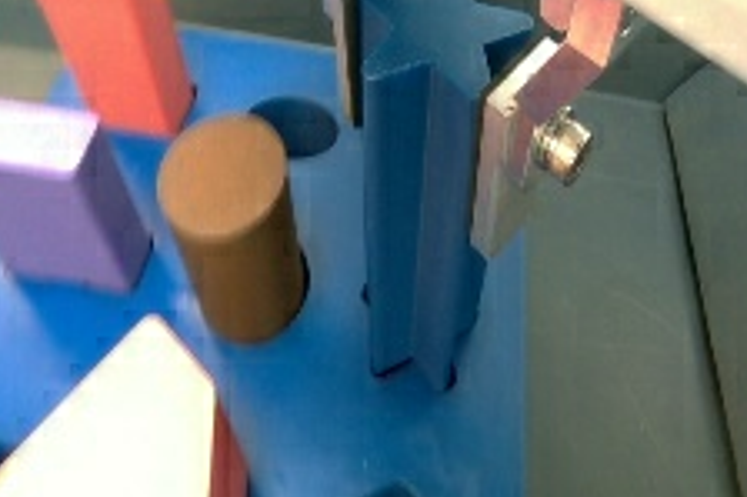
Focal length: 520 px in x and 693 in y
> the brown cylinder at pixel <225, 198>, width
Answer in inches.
1.3
